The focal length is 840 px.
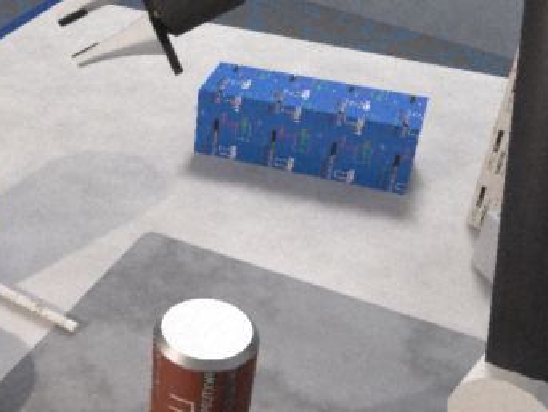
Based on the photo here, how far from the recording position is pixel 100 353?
0.58 metres

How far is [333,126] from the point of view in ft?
2.59

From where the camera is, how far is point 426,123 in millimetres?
941

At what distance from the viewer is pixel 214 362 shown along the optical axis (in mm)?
396

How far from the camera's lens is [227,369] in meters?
0.40
